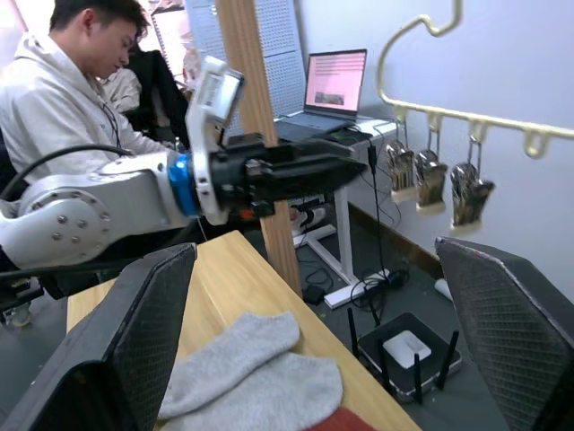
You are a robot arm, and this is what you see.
[request] camera distance: the surface at (x=127, y=35) less than the surface at (x=229, y=278)? Return a boolean.
[reply] false
[request] Of the surface at (x=543, y=374) and the person located at (x=72, y=99), which is a longer way from the camera?
[reply] The person located at (x=72, y=99) is deeper.
[request] Report the point-to-point distance between the surface at (x=128, y=225) and the person located at (x=72, y=99).
[reply] Roughly 798 millimeters in a straight line.
[request] Camera-to-surface at (x=128, y=225) range?
[reply] Around 257 millimeters.
[request] Which one's nearer, the surface at (x=35, y=45) or the surface at (x=100, y=219)?
[reply] Should be the surface at (x=100, y=219).
[request] How far does the camera sit from the surface at (x=79, y=128)?
[reply] Maybe 867 millimeters.
[request] Please estimate how far the surface at (x=100, y=219) lies from the surface at (x=127, y=35).
[reply] Straight line: 835 millimeters.
[request] Calculate the distance from the surface at (x=229, y=278) to the surface at (x=35, y=45).
[reply] roughly 773 millimeters
